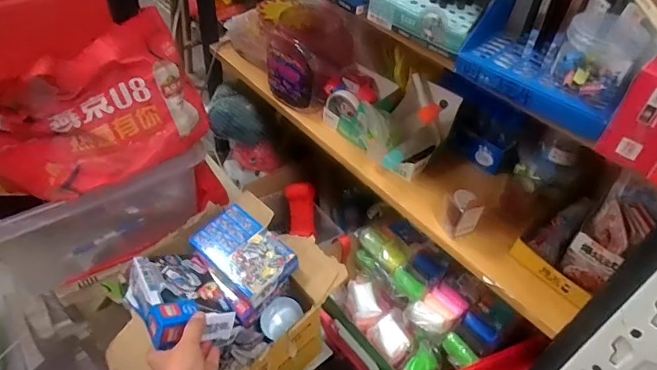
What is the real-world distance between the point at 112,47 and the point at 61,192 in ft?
0.707

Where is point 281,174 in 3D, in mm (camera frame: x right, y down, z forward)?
(-110, -24, 1073)

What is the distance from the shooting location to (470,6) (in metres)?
0.541

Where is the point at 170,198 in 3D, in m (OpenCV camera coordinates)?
(-0.280, 0.024, 0.818)

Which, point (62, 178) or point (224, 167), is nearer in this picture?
point (62, 178)

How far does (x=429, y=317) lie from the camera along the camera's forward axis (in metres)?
0.759

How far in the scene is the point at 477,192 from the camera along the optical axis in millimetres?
763

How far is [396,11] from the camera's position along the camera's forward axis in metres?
0.542

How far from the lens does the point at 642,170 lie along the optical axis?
1.335 ft

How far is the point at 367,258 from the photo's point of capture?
962 mm

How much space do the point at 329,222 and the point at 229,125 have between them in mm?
312

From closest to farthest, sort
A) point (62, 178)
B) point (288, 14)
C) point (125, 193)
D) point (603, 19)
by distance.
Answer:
point (603, 19) → point (62, 178) → point (125, 193) → point (288, 14)

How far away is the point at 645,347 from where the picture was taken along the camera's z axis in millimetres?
424

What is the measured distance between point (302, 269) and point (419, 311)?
21.2 cm

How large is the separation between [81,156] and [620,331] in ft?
2.291

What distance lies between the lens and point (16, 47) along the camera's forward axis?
69.8 cm

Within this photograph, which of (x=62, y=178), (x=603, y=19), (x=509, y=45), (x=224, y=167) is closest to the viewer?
(x=603, y=19)

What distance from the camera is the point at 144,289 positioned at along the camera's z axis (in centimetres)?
58.2

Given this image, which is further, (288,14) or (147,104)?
(288,14)

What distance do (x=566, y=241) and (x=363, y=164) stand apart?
0.341 m

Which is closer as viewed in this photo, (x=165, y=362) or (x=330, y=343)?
(x=165, y=362)

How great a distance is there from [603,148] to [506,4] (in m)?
0.193

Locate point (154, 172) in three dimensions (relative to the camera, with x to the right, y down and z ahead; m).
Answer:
(-0.271, -0.019, 0.719)
